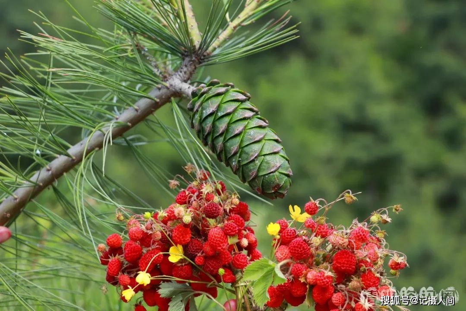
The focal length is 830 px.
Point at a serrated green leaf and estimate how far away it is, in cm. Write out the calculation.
Position in the image: (173, 289)
Opposite edges: (158, 290), (190, 288)
Apparent span = √((190 − 158)² + (290 − 288)²) = 32 px
Real span ≈ 2.2 cm
Distance = focal length × real span ÷ apparent span = 830 × 2.2 ÷ 32 = 57.1 cm
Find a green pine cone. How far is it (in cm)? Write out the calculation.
Position in the image: (240, 137)
Opposite edges: (199, 87), (285, 193)
Apparent span = √((285 − 199)² + (193 − 87)²) = 136 px
Real span ≈ 10.3 cm
Distance = focal length × real span ÷ apparent span = 830 × 10.3 ÷ 136 = 62.9 cm
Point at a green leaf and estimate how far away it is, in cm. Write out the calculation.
Position in the image: (263, 278)
Opposite edges: (258, 305), (266, 258)
Apparent span = √((266 − 258)² + (305 − 258)²) = 48 px
Real span ≈ 3.1 cm
Distance = focal length × real span ÷ apparent span = 830 × 3.1 ÷ 48 = 53.6 cm
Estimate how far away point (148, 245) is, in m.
0.588
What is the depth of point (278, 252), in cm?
56.6
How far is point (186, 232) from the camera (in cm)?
57.4
